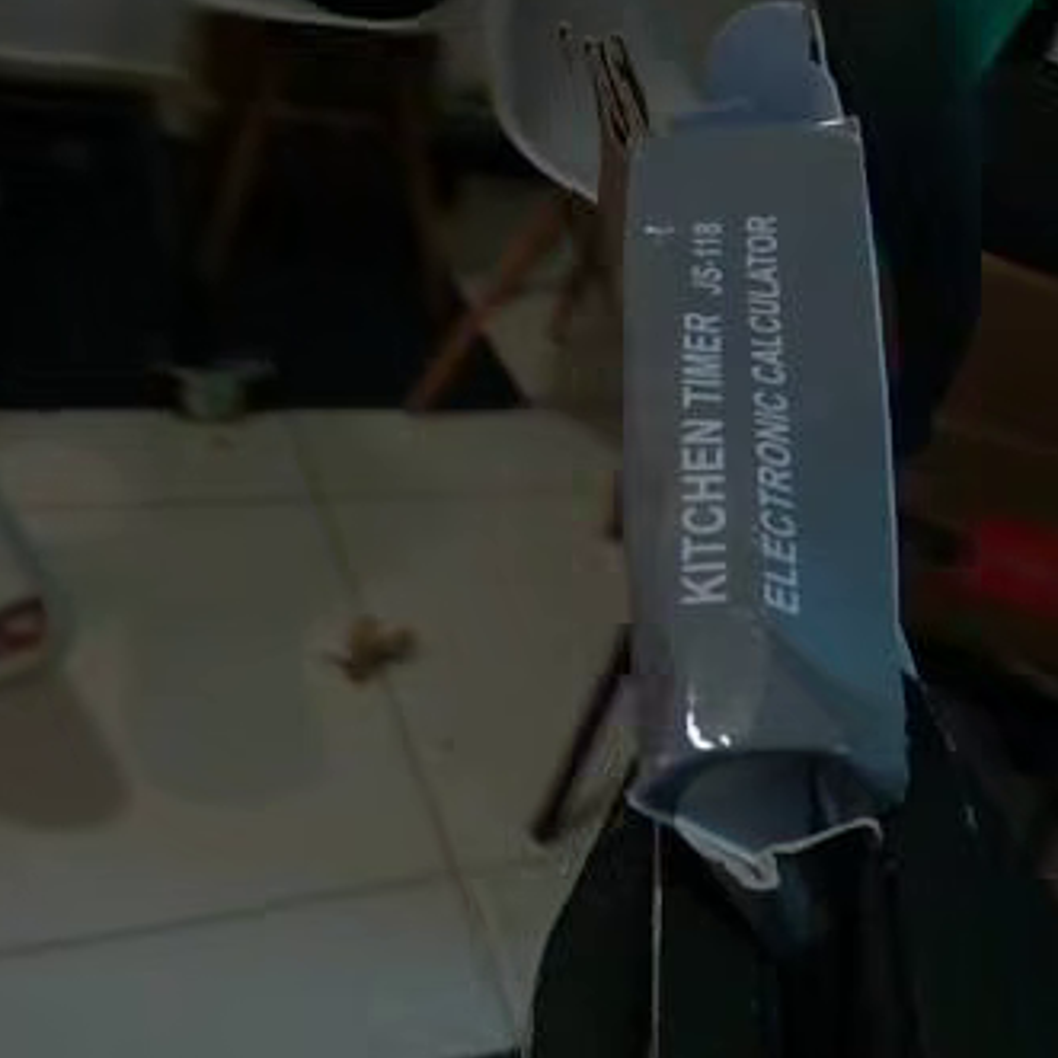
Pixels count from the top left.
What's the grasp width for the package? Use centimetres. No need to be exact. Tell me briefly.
It measures about 2 cm.

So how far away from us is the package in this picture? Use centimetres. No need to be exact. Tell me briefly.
Roughly 9 cm from the viewpoint.

